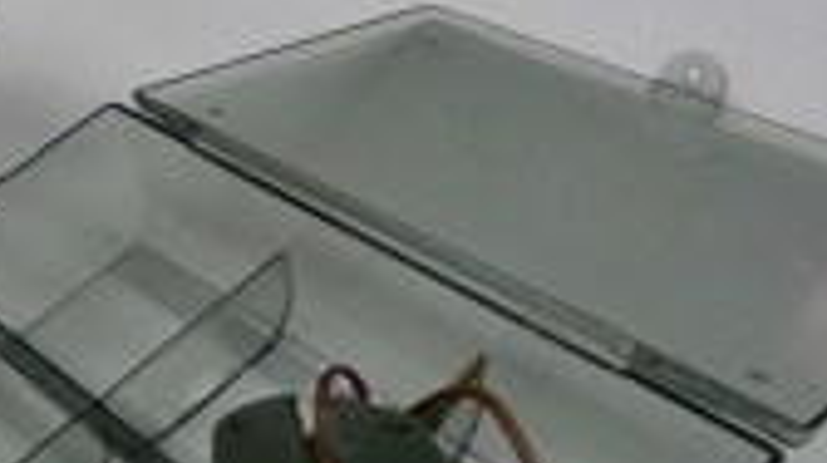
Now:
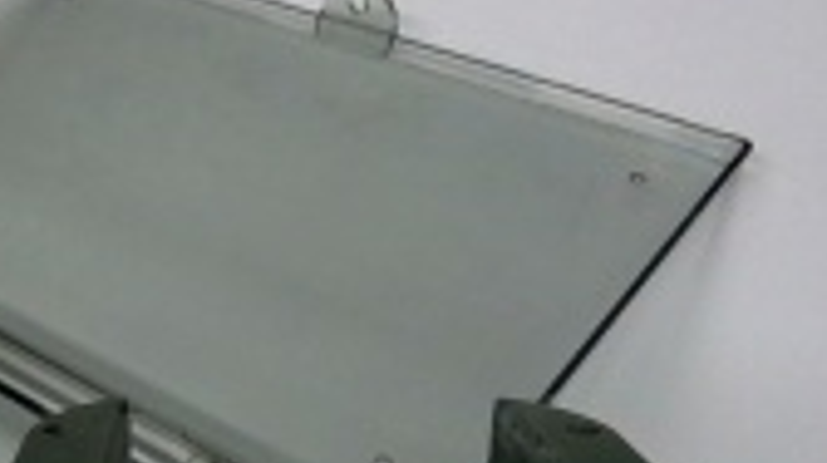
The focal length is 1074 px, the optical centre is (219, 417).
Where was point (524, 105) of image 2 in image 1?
out of view
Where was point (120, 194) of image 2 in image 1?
[475, 193]
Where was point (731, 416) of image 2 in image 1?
out of view
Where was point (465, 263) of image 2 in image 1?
[785, 278]
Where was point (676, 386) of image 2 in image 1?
out of view
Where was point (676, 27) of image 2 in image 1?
out of view
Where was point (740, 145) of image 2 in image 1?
out of view
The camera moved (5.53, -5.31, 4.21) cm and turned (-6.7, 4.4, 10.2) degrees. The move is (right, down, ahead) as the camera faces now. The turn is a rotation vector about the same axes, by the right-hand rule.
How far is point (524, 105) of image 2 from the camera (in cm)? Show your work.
In image 1: out of view, so can't triangulate
Depth by eye ≈ 22.7 cm
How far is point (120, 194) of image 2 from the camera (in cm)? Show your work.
In image 1: (475, 193)
Lens distortion: small
Corrected for the turn = (475, 193) rotated by (6.7, -4.4, -10.2) degrees = (341, 27)
Disparity in x = 341 − 120 = 221 px
Pixels from centre = 341 − 219 = 122 px
Depth = (focal length × move right − pixels from centre × move ahead) / disparity = (1074 × 5.53 − 122 × 4.21) / 221 = (5939.22 − 513.62) / 221 = 5425.6 / 221 = 24.6 cm
